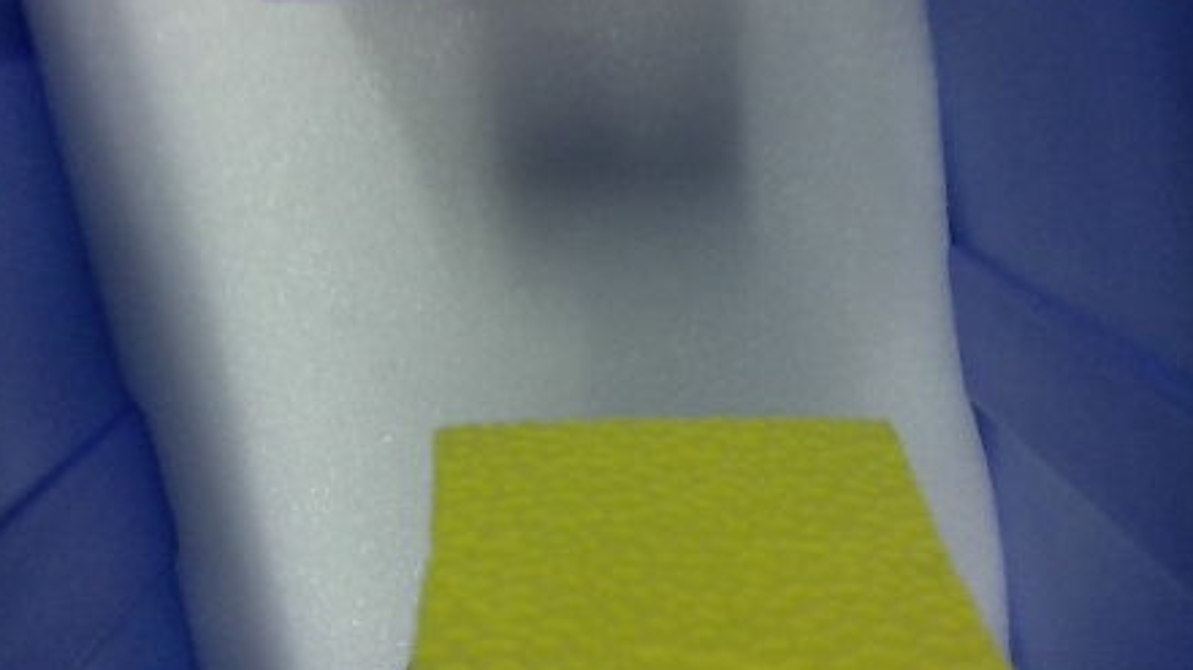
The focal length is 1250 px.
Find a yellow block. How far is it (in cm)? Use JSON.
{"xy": [711, 660], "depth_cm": 11.8}
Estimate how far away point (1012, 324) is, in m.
0.217
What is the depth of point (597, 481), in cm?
14.7
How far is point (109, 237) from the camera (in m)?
0.256
